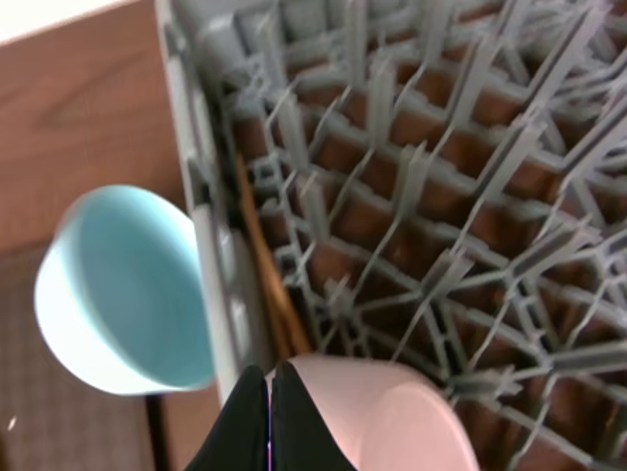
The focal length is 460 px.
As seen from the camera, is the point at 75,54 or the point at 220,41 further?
the point at 75,54

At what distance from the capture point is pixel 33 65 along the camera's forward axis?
38.5 centimetres

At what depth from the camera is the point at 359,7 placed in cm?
27.6

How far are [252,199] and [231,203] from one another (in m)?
0.04

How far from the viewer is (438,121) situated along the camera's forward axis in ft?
1.03

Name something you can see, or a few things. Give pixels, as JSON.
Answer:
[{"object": "pink bowl", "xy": [390, 435]}]

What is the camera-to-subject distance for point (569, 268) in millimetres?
272

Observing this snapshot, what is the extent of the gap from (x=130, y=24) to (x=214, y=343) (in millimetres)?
328

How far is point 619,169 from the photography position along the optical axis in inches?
11.27

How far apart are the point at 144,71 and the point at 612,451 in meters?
0.40

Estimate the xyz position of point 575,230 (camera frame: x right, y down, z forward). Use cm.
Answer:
(14.4, -0.3, 27.2)

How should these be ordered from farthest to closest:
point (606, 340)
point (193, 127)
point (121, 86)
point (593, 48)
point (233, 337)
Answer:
point (121, 86) > point (593, 48) > point (606, 340) > point (193, 127) > point (233, 337)

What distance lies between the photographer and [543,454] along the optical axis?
253 mm

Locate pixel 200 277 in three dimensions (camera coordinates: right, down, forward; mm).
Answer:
(-55, 20, 217)

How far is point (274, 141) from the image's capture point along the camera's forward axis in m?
0.33

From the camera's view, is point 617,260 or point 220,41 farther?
point 220,41

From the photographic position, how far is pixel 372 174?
31.1 centimetres

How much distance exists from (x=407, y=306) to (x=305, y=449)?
224 millimetres
